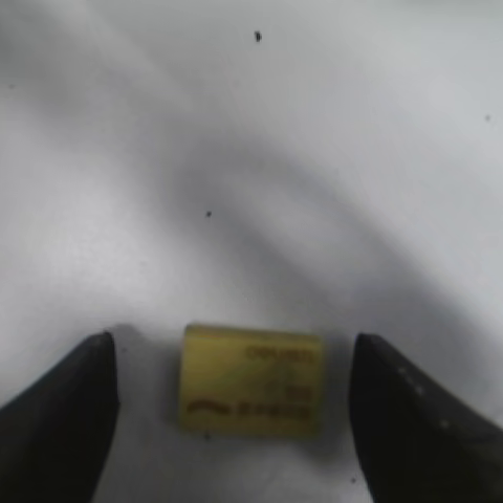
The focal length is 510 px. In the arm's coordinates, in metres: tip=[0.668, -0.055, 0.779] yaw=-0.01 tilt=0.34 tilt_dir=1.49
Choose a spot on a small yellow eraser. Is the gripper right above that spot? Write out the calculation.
Small yellow eraser: pixel (248, 379)
Spot straight below the gripper: (232, 384)
Error right in the picture ≈ 0.004 m
Error up in the picture ≈ 0.001 m
Picture right, in the arm's axes = (cos(yaw), sin(yaw)) = (cos(-0.01), sin(-0.01)) = (1.000, -0.010)
Picture up, in the arm's axes = (-sin(yaw), cos(yaw)) = (0.010, 1.000)
Move = error right × picture right + error up × picture up = 0.004 × (1.000, -0.010) + 0.001 × (0.010, 1.000) = (0.004, 0.001) m
Target = tip + move = (0.668, -0.055) + (0.004, 0.001) = (0.672, -0.054) m
Distance to move = √(0.004² + 0.001²) = 0.004 m
Lined up (within 0.02 m)? 0.004 < 0.02, so yes
